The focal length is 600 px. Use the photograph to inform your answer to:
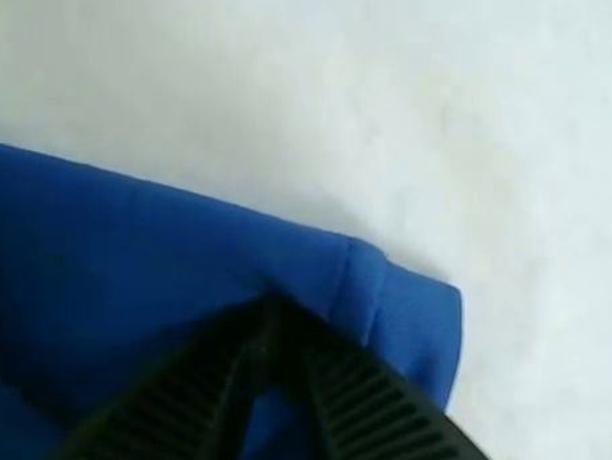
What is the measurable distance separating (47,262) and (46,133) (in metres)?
0.027

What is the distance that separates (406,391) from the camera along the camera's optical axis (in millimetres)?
101

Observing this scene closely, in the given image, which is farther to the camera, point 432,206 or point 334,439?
point 432,206

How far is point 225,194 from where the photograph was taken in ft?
0.413

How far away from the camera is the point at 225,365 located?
4.26 inches

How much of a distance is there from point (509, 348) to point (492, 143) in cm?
4.3

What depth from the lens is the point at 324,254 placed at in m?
0.123

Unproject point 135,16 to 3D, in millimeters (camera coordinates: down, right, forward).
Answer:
(-42, -34, 122)

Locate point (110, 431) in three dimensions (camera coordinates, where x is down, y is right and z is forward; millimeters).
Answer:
(30, -30, 91)

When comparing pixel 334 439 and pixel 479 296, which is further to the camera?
pixel 479 296

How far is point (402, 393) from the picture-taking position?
10.0 centimetres

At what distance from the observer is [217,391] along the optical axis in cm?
10.1

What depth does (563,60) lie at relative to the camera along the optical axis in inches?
4.68

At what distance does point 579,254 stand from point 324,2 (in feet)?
0.239

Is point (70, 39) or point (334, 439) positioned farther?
point (70, 39)

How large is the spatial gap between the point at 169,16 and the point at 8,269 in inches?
2.42

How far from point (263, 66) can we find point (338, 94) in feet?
0.053

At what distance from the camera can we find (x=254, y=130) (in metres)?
0.124

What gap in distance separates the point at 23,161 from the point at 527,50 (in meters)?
0.104

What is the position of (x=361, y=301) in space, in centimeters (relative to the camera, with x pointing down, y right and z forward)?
(1.4, 1.1, 12.1)

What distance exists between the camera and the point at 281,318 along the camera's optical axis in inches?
4.88
